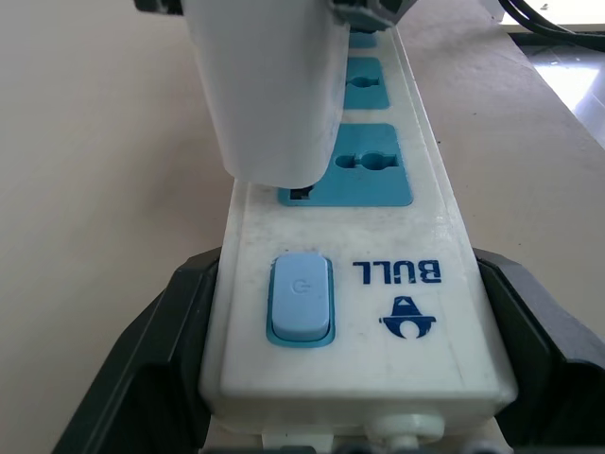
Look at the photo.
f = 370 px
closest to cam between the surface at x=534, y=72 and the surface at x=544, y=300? The surface at x=544, y=300.
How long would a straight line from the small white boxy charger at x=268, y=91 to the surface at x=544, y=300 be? ~0.06 m.
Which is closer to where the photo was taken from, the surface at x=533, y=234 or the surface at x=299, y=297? The surface at x=299, y=297.
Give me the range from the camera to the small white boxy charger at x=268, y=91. ~0.06 m.
